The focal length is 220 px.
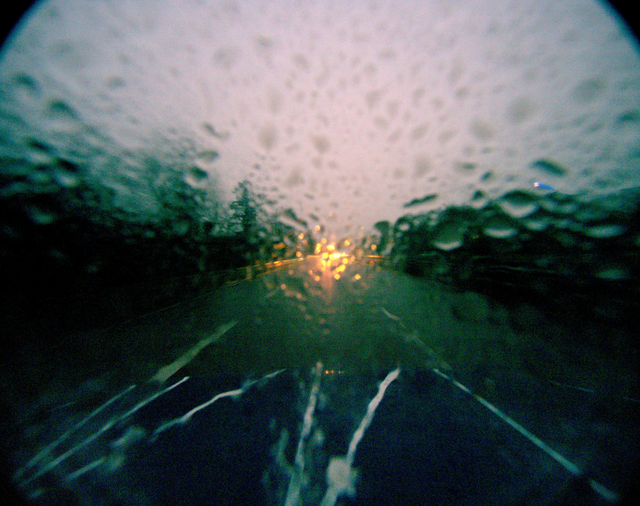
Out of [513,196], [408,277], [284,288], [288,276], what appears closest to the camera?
[284,288]

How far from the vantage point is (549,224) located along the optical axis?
50.6 metres

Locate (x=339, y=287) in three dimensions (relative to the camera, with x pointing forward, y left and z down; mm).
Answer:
(10875, -867, 1557)

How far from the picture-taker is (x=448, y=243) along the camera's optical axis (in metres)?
60.2

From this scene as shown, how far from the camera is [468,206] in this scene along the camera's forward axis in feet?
213

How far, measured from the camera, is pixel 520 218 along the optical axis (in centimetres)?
5271

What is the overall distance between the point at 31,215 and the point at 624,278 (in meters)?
25.0

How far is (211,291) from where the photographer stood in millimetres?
11703

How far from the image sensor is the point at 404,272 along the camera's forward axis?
54.8 feet

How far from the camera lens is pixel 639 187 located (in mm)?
69634

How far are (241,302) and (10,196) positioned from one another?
565 inches

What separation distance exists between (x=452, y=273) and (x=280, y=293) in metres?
8.30

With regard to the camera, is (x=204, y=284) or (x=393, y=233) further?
(x=393, y=233)

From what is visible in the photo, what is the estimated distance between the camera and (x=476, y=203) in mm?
62044

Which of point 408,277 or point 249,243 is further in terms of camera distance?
point 249,243

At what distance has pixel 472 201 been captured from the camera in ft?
205

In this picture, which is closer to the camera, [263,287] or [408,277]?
[263,287]

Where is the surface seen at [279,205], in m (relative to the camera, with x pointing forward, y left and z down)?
(66.30, 12.35, -14.82)

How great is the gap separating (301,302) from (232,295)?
4.01 meters

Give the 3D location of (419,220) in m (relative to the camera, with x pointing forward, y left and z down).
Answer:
(66.80, -29.13, -10.52)

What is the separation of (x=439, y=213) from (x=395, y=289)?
6429 cm

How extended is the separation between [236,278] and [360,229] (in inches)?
582

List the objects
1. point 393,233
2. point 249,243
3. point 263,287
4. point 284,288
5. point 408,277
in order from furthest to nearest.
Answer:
1. point 393,233
2. point 249,243
3. point 408,277
4. point 263,287
5. point 284,288
